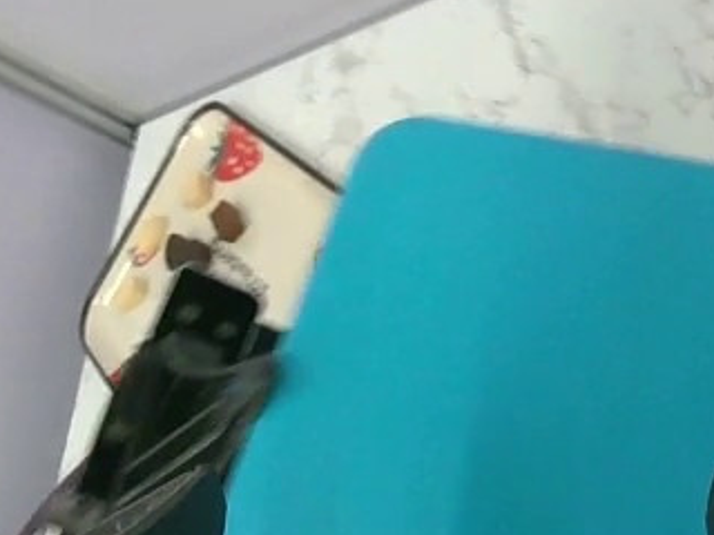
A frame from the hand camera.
<question>Do we move right or left to line up with the lid?</question>
<answer>right</answer>
<question>How far to go forward till I'm level with the lid?</question>
<answer>0.045 m</answer>
